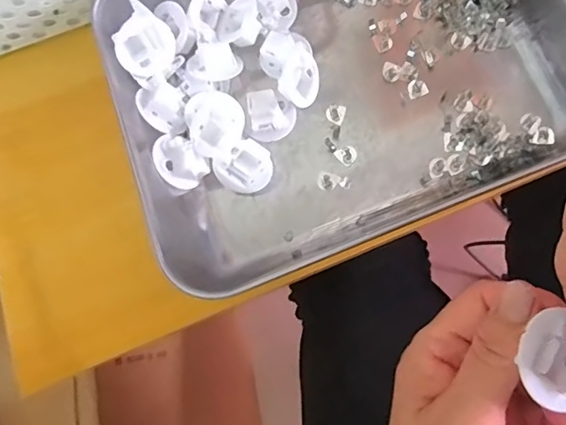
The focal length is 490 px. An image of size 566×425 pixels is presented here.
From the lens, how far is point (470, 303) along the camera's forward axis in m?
0.193

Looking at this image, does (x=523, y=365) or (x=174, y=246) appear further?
(x=174, y=246)

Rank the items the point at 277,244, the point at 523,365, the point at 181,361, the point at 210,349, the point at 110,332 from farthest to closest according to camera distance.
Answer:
1. the point at 210,349
2. the point at 181,361
3. the point at 110,332
4. the point at 277,244
5. the point at 523,365

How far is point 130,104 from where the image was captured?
0.285 metres

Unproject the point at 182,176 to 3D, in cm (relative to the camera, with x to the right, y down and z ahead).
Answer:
(-5.4, -2.1, 28.9)

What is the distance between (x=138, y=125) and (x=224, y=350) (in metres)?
0.422

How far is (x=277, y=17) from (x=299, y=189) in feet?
0.367

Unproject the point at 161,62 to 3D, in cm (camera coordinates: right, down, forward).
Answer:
(-6.9, -8.9, 29.7)

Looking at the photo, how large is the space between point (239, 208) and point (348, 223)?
64 millimetres

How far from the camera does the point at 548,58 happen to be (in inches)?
10.32

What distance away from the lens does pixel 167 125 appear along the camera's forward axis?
29.4cm

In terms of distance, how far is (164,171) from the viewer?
28.2 cm

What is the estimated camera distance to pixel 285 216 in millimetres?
292

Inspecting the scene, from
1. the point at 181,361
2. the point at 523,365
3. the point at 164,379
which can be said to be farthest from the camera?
the point at 181,361

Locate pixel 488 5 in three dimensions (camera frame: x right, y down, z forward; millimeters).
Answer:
(131, -132, 287)

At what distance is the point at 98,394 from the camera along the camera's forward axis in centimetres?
35.7

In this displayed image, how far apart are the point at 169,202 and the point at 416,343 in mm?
148

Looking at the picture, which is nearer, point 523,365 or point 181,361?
point 523,365

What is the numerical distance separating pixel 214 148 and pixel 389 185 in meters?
0.101

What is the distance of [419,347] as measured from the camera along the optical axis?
198mm

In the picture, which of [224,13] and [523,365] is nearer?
[523,365]

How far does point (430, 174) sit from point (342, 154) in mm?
54

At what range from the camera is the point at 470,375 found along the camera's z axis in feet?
0.558
